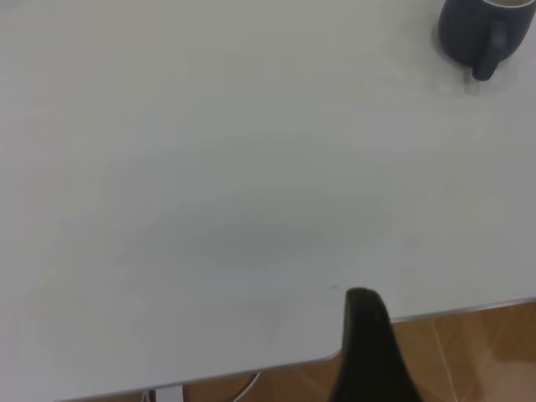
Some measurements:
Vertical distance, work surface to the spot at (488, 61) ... 42 mm
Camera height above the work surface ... 447 mm
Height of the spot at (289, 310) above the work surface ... 0 mm
